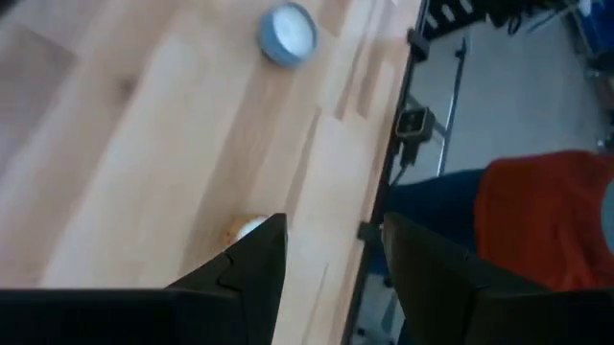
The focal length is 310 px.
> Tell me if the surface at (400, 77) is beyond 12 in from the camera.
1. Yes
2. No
1.
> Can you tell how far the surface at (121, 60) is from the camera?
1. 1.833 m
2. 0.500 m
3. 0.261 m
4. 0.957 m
3.
